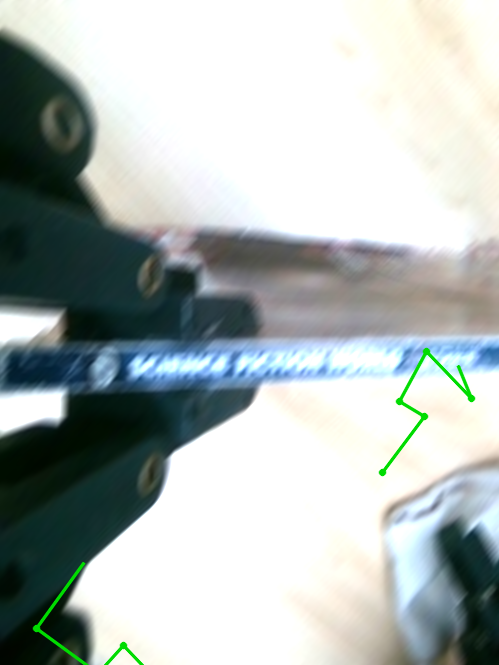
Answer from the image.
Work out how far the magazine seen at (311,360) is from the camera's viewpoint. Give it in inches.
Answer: approx. 3.4 in
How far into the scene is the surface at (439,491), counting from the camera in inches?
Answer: approx. 12.9 in
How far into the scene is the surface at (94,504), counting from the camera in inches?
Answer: approx. 2.4 in
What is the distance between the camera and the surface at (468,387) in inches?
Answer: approx. 12.6 in
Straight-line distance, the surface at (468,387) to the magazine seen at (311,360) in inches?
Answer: approx. 10.8 in
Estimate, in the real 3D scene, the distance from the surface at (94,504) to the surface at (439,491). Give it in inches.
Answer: approx. 12.6 in
